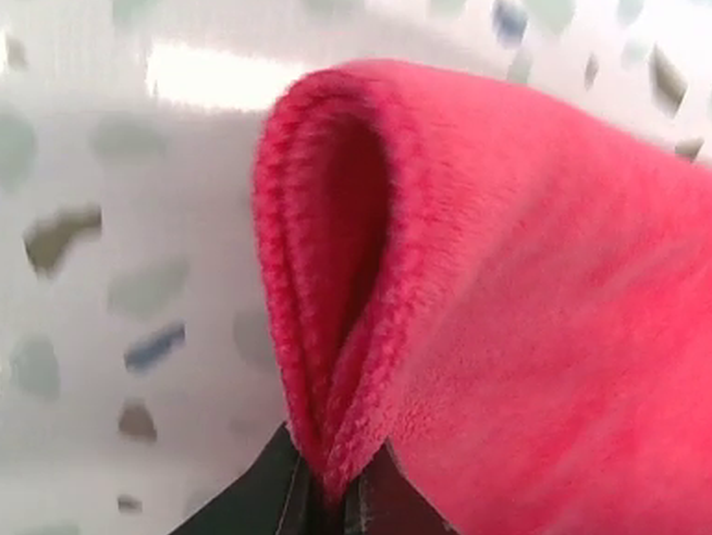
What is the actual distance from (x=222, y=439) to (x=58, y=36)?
0.339 ft

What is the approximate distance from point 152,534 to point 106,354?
50 millimetres

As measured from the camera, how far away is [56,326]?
6.72 inches

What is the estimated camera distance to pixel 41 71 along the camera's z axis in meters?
0.162

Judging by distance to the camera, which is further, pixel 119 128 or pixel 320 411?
pixel 119 128

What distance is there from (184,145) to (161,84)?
1.4 cm

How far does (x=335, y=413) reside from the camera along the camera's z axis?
0.111 meters

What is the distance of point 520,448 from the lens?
0.666 feet

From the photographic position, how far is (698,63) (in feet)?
0.696

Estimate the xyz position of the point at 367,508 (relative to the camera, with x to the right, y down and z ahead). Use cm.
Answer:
(0.1, 3.1, 9.2)

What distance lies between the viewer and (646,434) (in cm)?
21.8

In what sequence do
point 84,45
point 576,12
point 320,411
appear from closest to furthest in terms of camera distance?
point 320,411
point 84,45
point 576,12

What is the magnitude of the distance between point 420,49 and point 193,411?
0.358 feet

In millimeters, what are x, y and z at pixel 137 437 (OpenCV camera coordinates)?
(-55, 43, 180)

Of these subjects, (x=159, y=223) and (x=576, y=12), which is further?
(x=576, y=12)

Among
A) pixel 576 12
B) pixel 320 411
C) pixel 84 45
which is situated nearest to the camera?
pixel 320 411

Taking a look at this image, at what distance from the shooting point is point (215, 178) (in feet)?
0.579

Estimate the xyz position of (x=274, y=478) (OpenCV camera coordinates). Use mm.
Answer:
(-12, 31, 103)

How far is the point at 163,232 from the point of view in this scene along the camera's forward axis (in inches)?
6.88

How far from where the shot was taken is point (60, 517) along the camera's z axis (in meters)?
0.178

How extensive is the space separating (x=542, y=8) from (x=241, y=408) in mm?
133

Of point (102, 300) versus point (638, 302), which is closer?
point (102, 300)
